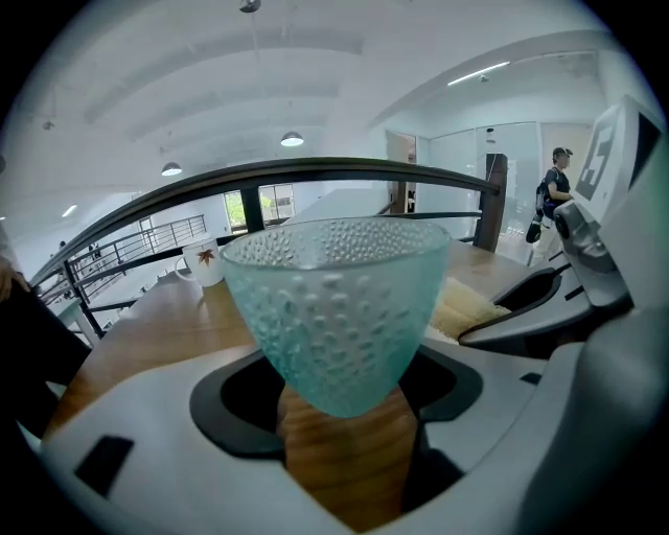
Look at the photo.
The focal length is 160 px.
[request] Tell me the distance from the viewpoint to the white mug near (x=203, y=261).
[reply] 0.266 m, roughly.
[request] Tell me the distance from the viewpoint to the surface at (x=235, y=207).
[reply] 4.824 m, roughly.
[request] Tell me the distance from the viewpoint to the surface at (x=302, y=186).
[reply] 5.247 m, roughly.
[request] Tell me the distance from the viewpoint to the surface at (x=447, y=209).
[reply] 3.250 m, roughly.
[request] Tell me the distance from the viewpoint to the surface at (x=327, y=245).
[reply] 0.135 m, roughly.
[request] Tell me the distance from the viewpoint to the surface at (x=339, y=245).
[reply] 0.135 m, roughly.
